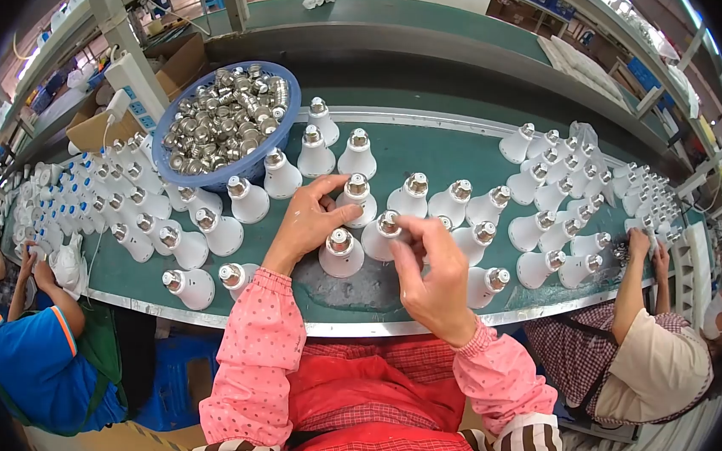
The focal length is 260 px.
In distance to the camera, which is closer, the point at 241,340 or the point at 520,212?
the point at 241,340

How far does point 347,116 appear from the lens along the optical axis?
1.609ft

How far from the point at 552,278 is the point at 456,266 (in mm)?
314

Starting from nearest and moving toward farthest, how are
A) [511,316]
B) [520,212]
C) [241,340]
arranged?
[241,340]
[511,316]
[520,212]

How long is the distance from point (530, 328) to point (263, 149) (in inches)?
34.31

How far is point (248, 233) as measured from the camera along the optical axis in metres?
0.392

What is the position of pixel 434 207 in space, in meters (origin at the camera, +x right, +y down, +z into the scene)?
(0.116, -0.028, 0.400)

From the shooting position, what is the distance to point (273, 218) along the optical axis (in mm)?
404

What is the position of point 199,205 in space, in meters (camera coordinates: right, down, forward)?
(-0.256, -0.034, 0.357)

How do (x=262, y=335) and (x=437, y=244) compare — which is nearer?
(x=437, y=244)

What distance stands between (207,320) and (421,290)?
1.039 ft

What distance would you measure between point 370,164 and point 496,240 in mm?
256

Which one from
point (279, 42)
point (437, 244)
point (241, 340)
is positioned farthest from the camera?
point (279, 42)

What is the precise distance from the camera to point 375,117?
49.1cm

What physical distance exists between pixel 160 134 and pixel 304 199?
32.1 cm

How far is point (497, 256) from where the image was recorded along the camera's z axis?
0.405 metres

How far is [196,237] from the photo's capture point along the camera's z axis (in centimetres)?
36.2

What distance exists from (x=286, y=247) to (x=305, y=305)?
0.337 ft

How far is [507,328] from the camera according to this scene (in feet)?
2.607

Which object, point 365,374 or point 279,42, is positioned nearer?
point 365,374

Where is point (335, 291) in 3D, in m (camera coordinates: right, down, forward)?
(-0.036, 0.094, 0.365)

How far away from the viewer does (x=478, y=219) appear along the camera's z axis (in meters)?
0.393

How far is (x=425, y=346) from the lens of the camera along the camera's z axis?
18.18 inches
